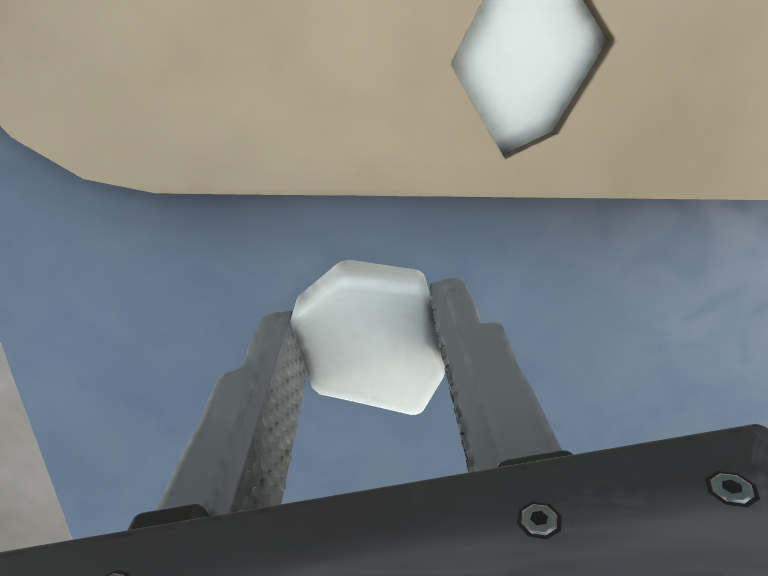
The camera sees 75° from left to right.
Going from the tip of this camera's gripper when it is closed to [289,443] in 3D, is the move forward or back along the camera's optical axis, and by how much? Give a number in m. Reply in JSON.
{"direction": "back", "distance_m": 0.031}

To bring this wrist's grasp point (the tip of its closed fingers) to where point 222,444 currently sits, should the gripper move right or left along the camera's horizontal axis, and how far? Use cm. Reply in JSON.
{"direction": "left", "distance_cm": 2.6}

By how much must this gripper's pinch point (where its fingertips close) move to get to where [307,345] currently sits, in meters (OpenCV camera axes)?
(-0.017, 0.005, -0.008)

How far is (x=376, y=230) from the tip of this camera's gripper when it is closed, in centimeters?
7.1

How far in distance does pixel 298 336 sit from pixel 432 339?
3.8 cm

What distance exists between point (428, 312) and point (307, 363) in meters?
0.038

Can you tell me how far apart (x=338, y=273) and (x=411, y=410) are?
50mm

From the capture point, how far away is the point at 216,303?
22.8 cm

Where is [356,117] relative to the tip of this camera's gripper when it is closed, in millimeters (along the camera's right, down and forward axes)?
(-4, -67, 11)

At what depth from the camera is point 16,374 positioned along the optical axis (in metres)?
0.242

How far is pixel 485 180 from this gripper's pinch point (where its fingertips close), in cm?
6.6

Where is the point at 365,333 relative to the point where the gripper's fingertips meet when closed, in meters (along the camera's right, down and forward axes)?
(0.000, 0.002, -0.010)

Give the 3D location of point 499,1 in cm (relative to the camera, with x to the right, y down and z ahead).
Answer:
(3.6, -8.9, 15.5)

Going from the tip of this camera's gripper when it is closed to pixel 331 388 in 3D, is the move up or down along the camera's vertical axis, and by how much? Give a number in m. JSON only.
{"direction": "down", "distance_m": 0.019}

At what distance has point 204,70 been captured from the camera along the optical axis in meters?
0.157

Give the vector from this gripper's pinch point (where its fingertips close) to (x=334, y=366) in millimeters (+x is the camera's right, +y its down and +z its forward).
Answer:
(-9, 12, -5)

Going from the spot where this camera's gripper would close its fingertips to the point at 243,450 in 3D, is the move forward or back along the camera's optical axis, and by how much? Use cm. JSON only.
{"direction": "back", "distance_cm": 5.6}

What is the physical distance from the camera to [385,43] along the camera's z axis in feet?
0.507

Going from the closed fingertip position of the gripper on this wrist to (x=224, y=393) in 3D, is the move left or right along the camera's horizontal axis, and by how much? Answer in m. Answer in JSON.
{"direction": "left", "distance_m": 0.031}

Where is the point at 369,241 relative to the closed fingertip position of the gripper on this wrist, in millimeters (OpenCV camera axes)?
(-1, -31, 64)
